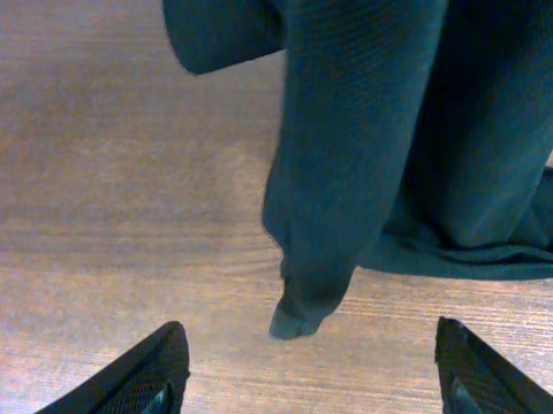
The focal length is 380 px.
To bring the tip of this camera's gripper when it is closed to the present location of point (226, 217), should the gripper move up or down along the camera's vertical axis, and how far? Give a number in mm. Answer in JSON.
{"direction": "up", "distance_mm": 27}

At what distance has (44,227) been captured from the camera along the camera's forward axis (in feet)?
0.922

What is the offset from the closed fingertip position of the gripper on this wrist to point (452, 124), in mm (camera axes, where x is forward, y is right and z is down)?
(55, 67, -69)

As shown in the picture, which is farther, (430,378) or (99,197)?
(99,197)

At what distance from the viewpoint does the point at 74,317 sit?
25.4cm

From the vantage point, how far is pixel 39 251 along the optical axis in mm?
275

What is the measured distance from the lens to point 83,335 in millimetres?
249

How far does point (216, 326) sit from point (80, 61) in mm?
261

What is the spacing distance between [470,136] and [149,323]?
0.215 m

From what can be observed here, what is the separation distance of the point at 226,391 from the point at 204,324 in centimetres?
4.2

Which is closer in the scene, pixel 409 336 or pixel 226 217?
pixel 409 336

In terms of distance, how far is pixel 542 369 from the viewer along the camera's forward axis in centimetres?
20.2

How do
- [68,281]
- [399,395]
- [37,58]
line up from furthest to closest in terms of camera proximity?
[37,58] → [68,281] → [399,395]

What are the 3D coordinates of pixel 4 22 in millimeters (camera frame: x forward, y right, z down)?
(364, -255, -174)

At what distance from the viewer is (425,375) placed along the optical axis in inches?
8.29

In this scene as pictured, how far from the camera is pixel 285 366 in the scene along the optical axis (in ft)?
0.735

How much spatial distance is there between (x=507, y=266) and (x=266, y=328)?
15.1cm

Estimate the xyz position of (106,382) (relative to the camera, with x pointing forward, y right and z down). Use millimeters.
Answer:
(66, -29, 30)

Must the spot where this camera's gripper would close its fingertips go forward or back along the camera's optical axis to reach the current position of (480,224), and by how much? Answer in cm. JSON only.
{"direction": "forward", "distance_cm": 9.4}

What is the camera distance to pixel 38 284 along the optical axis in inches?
10.47

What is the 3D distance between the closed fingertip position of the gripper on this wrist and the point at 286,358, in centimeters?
14.3

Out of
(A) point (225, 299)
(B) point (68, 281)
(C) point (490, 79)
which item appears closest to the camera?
(C) point (490, 79)

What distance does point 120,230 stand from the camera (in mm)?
271

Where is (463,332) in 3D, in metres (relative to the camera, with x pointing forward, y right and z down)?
(0.080, 0.041, 0.028)

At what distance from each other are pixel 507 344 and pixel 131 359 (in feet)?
0.715

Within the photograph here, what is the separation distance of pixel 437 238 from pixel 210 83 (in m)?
0.211
